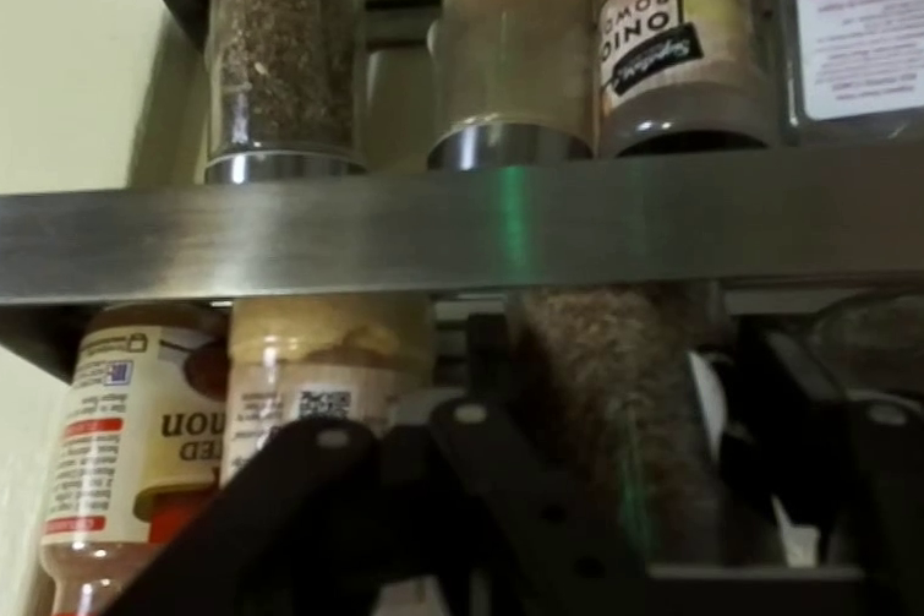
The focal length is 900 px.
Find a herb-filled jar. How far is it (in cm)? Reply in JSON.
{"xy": [288, 74], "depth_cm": 23.3}
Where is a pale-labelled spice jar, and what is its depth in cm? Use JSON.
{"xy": [685, 94], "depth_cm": 21.1}
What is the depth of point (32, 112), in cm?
28.3
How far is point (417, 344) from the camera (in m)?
0.177
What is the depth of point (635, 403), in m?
0.148
